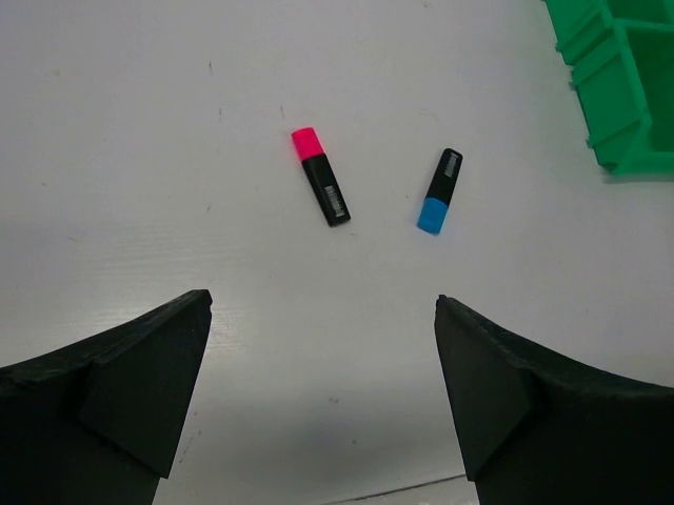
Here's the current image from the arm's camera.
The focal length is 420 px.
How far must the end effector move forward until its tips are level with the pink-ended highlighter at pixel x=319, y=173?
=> around 24.2 cm
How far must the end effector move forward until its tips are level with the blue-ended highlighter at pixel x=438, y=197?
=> around 24.6 cm
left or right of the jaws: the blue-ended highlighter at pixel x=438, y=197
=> right
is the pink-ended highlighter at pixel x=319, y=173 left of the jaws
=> yes
